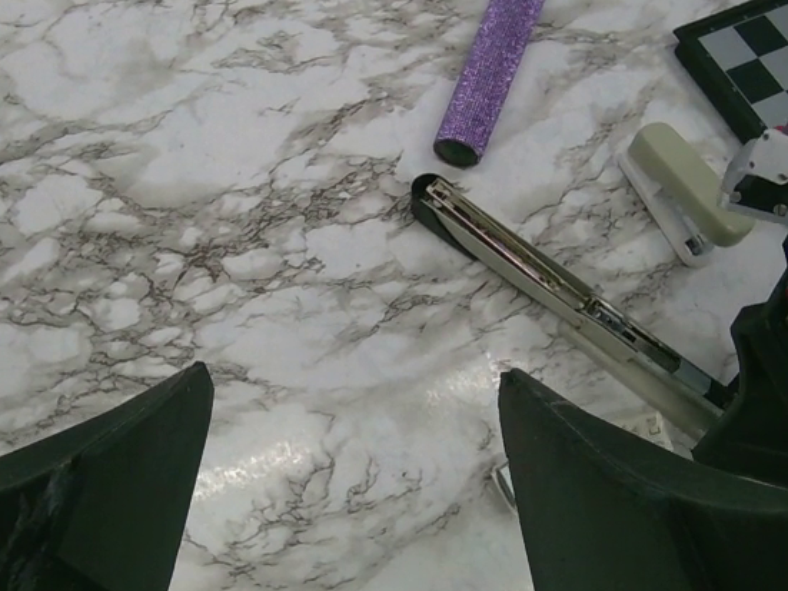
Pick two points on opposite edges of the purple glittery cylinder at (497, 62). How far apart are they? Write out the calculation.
True span ~ 3.7 cm
Edge pixels: (471, 52), (516, 70)
Apparent span = sqrt((516 - 471)**2 + (70 - 52)**2) = 48 px
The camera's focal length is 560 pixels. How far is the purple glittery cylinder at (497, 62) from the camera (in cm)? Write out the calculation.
Distance = focal length * true span / apparent span = 560 * 3.7 / 48 = 43.2 cm
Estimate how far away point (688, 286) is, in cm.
40.5
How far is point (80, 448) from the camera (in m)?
0.09
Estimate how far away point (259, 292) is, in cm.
37.8
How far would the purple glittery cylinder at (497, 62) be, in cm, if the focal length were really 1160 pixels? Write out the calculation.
Distance = focal length * true span / apparent span = 1160 * 3.7 / 48 = 89.4 cm
